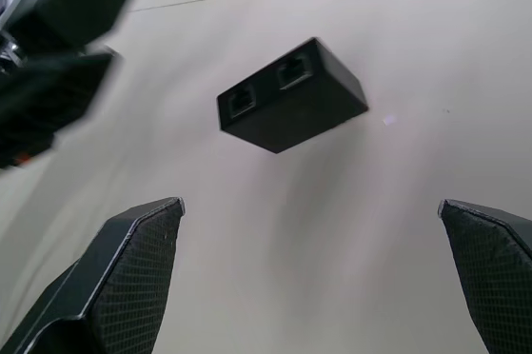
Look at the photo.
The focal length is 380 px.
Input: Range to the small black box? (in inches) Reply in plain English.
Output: The image puts the small black box at a depth of 6.1 in.
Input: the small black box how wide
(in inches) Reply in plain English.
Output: In reality, the small black box is 2.4 in wide.
